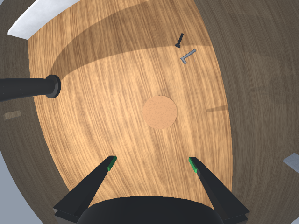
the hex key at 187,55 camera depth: 35 cm
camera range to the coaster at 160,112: 39 cm
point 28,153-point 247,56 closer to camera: point 247,56
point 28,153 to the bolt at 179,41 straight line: 287 cm
